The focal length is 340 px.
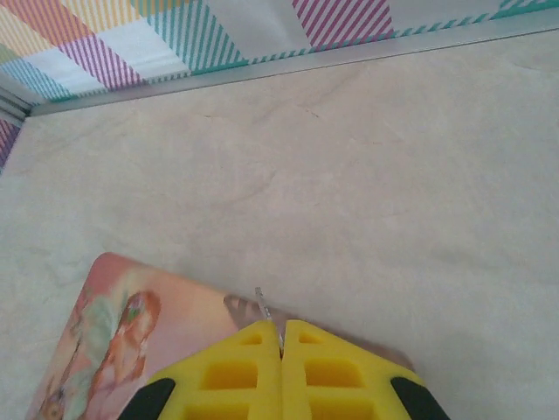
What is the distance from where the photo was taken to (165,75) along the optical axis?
0.480 meters

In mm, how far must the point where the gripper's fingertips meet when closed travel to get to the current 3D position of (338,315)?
177

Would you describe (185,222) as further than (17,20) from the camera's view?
No

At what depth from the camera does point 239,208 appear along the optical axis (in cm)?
33.2

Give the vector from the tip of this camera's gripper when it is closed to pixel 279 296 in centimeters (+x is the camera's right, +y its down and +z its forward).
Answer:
(0.2, 3.5, 19.1)

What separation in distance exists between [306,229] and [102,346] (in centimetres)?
17.5

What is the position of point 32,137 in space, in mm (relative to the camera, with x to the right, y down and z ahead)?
(-413, -125, 578)

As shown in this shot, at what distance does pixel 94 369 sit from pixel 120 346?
0.026 m

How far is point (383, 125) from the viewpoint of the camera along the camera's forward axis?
0.294 metres

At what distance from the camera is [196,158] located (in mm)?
382

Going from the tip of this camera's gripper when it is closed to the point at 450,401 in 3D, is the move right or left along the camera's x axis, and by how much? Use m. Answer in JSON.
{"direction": "right", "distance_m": 0.107}

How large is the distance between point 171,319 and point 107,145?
0.339 meters

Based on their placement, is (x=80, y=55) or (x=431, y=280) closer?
(x=431, y=280)

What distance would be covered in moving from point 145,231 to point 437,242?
292 mm

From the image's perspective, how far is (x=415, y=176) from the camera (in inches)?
10.54

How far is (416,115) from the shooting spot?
0.285m

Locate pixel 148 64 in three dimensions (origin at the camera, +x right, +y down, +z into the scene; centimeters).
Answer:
(-17.3, -20.1, 46.6)

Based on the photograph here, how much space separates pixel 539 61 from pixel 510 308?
0.186 meters

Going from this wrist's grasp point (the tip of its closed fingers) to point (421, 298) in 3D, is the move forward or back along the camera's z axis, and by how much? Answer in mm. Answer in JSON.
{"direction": "forward", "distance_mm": 144}

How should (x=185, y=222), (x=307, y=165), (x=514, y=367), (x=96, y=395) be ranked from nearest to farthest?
(x=514, y=367) → (x=96, y=395) → (x=307, y=165) → (x=185, y=222)

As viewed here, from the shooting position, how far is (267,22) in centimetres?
36.0

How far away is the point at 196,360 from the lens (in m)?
0.071

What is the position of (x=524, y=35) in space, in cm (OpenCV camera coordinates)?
(19.8, -13.9, 27.0)

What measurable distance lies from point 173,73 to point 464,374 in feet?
1.542

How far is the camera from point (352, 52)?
0.348 m

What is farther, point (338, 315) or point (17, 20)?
point (17, 20)

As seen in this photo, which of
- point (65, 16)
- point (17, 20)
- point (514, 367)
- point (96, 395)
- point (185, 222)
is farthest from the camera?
point (17, 20)
